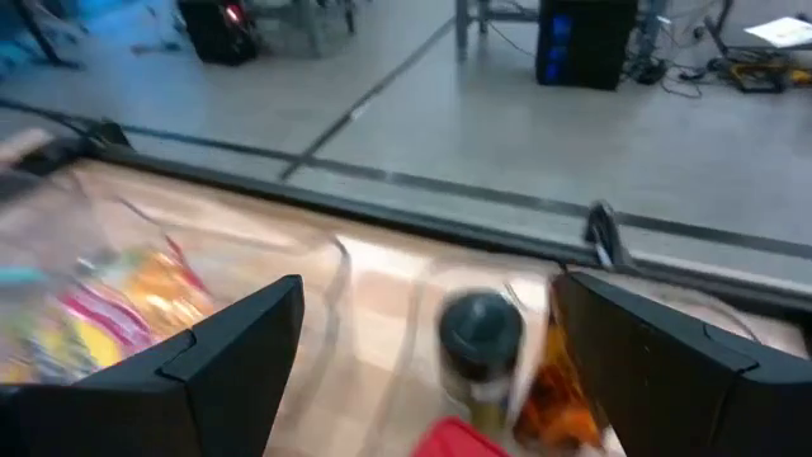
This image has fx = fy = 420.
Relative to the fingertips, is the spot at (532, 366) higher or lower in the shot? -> lower
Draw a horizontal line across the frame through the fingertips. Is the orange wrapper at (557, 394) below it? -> yes
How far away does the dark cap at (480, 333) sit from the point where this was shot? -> 8.1 inches
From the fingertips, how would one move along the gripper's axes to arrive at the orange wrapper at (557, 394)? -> right: 2.9 inches, down: 4.3 inches and forward: 3.2 inches
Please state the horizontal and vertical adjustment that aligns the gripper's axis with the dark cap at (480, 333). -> right: 1.1 inches and down: 2.6 inches
